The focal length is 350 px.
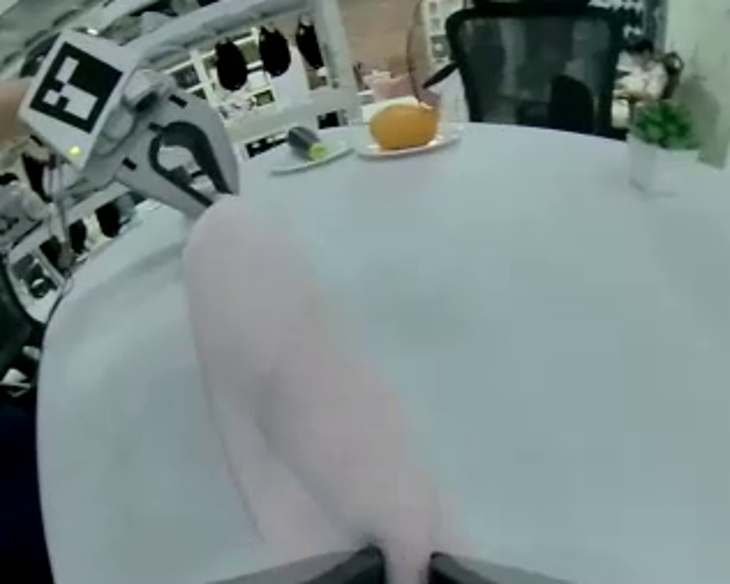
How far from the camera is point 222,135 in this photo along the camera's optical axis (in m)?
0.31

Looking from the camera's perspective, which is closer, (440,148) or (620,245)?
(620,245)

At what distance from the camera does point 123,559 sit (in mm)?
123

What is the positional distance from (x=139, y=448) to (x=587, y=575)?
0.24 metres

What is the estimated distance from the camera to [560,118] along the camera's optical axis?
3.206ft

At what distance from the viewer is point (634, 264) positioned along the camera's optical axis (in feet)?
0.66

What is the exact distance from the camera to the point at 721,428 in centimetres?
10.0

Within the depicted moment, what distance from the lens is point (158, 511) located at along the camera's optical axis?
0.14m

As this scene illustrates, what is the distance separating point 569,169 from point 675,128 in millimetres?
116

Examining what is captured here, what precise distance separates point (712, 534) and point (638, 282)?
6.05 inches

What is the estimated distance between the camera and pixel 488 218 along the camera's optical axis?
28.3 cm

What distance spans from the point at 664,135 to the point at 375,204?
27.4 centimetres

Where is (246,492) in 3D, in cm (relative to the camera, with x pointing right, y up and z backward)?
(-5.5, -8.6, -13.5)

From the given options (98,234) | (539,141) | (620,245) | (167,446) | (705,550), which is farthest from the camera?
(98,234)

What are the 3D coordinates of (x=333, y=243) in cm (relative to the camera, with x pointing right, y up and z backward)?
(-2.7, 4.2, -31.0)

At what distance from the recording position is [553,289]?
0.20 metres

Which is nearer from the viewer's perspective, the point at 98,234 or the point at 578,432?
the point at 578,432

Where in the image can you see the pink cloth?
(296, 384)
